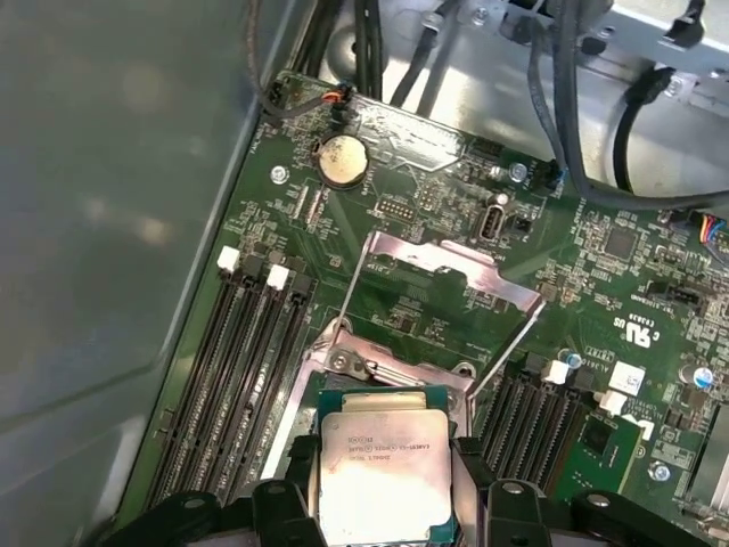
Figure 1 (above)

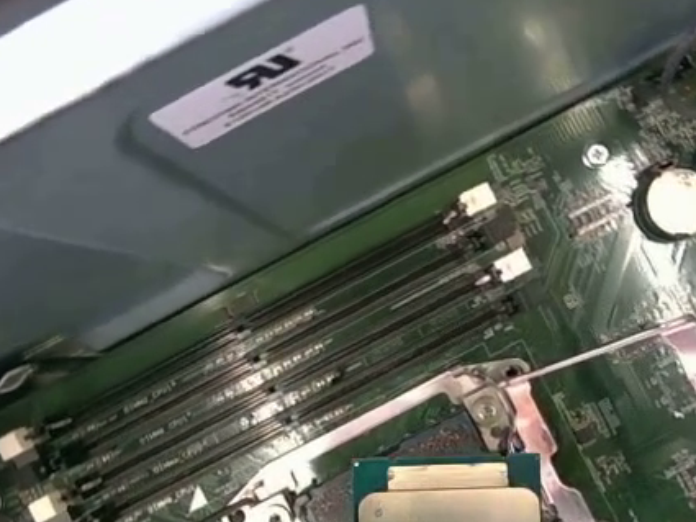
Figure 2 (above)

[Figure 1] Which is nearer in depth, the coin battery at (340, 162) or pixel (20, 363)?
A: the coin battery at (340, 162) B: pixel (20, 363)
B
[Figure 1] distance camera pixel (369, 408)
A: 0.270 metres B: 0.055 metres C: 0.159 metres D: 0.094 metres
C
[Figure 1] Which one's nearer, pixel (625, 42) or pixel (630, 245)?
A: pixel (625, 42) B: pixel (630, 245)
A
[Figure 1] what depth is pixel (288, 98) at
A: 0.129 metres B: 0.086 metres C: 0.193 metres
C
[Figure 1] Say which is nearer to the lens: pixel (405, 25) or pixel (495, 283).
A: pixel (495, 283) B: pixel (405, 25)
A
